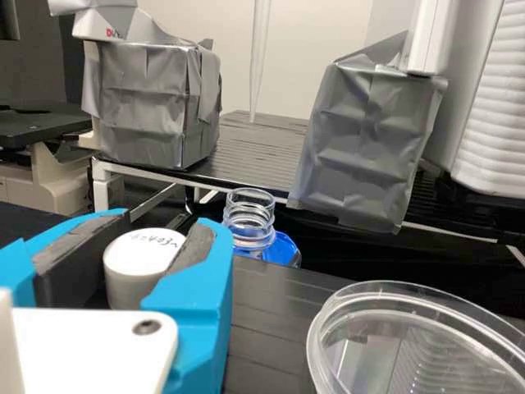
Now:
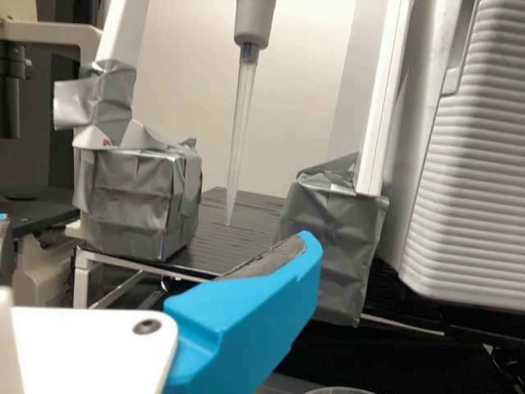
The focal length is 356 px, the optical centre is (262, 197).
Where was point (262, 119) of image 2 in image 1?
[285, 32]
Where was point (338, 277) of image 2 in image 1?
[379, 178]
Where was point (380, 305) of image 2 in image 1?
[424, 213]
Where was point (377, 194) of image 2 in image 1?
[434, 73]
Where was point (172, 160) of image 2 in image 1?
[185, 51]
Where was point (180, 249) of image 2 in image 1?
[201, 160]
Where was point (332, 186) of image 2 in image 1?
[377, 67]
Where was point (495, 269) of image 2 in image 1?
out of view
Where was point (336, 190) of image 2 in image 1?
[382, 71]
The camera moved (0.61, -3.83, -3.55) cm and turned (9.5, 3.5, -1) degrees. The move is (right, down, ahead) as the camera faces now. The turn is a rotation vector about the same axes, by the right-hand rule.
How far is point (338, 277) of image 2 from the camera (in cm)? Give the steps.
Same point in image 1: (379, 178)
Lens distortion: small
Without the rotation = (379, 178) rotated by (-9.5, -3.5, 1) degrees = (356, 239)
Parallax in y = 239 - 277 = -38 px
Pixels from centre = 239 - 197 = 42 px
Depth = (focal length * move down - pixels from centre * move ahead) / parallax = (356 * (-3.83) - 42 * (-3.55)) / (-38) = (-1363.48 - (-149.1)) / (-38) = -1214.38 / (-38) = 32.0 cm
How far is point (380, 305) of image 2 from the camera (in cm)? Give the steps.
Same point in image 1: (424, 213)
Lens distortion: small
Without the rotation = (424, 213) rotated by (-9.5, -3.5, 1) degrees = (401, 275)
Parallax in y = 275 - 305 = -30 px
Pixels from centre = 275 - 197 = 78 px
Depth = (focal length * move down - pixels from centre * move ahead) / parallax = (356 * (-3.83) - 78 * (-3.55)) / (-30) = (-1363.48 - (-276.9)) / (-30) = -1086.58 / (-30) = 36.2 cm
